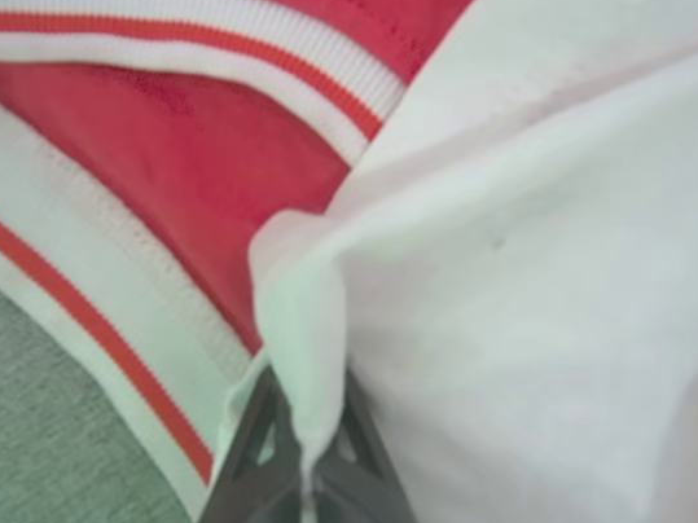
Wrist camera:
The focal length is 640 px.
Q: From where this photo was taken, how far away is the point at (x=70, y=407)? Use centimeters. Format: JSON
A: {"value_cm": 11.4}
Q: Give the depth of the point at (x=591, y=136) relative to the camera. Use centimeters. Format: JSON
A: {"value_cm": 10.4}
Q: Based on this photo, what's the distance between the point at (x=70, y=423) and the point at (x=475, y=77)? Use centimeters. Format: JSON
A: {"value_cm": 9.4}
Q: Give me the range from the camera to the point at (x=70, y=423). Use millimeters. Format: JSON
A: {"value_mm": 114}
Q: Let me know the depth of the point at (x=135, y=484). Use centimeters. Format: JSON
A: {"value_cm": 11.3}
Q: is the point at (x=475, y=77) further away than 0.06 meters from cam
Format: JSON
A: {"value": true}
